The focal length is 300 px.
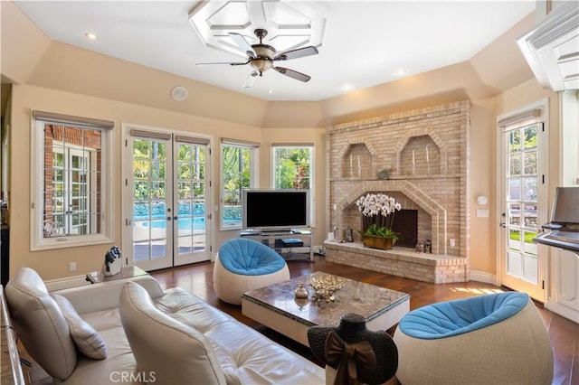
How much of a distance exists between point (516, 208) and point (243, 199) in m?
4.20

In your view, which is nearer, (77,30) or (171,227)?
(77,30)

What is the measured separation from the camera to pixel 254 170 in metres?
6.32

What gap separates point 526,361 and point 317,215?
470cm

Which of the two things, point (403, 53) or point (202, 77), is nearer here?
point (403, 53)

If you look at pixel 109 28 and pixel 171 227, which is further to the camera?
pixel 171 227

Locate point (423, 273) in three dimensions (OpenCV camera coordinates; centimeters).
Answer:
(200, 121, 442)

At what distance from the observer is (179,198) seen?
17.3ft

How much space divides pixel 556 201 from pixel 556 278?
1.25m

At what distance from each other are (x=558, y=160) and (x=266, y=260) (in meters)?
3.52

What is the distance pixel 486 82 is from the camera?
406 centimetres

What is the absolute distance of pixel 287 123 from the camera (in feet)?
20.4

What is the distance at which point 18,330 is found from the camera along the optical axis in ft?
4.97

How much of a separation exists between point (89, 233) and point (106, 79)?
2248 mm

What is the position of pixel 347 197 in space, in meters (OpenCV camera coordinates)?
(1.15, 0.10, 5.82)

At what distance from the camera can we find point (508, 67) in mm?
3668

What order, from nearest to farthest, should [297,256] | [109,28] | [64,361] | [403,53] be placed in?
[64,361] < [109,28] < [403,53] < [297,256]

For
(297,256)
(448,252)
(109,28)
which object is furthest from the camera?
(297,256)

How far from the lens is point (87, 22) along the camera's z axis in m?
3.09

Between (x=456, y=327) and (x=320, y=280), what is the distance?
3.79ft

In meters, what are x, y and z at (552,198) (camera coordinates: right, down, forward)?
(2.93, 0.07, 3.30)

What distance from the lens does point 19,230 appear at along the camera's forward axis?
376cm

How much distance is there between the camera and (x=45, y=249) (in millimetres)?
3930
